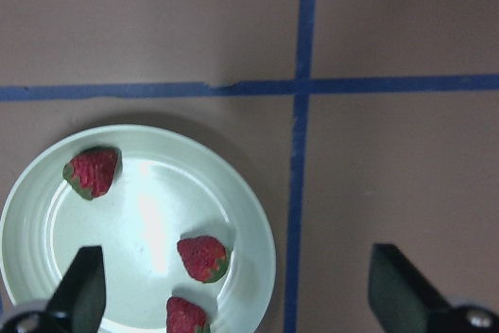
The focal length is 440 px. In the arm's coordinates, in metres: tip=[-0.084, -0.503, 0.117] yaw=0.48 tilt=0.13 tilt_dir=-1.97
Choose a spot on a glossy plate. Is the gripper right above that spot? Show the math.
Glossy plate: at (174, 190)
Going straight down, the gripper lands at: (247, 155)
Gap right in the picture ≈ -0.047 m
Gap up in the picture ≈ -0.024 m
Picture right, in the arm's axes = (cos(yaw), sin(yaw)) = (cos(0.48), sin(0.48)) = (0.887, 0.462)
Picture up, in the arm's axes = (-sin(yaw), cos(yaw)) = (-0.462, 0.887)
Move = gap right × picture right + gap up × picture up = -0.047 × (0.887, 0.462) + (-0.024) × (-0.462, 0.887) = (-0.031, -0.043) m
New position = tip + move = (-0.084, -0.503) + (-0.031, -0.043) = (-0.115, -0.546) m
Length of the move = √((-0.031)² + (-0.043)²) = 0.053 m
Lined up (within 0.02 m)? 0.053 ≥ 0.02, so no
